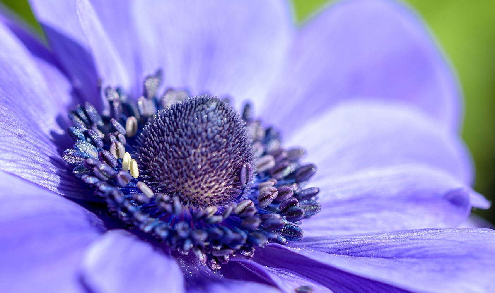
distance the ring of stamens at (179, 183) to the purple petal at (379, 141) (centimeters)	3
camera-to-ring of stamens distance (centimeters)	8
sensor-to-purple petal at (379, 141) distance (centimeters)	9
dist the point at (391, 76) to the point at (27, 160) (centimeters)	5
foreground pick, the point at (383, 115) vs the point at (27, 160)	point at (27, 160)
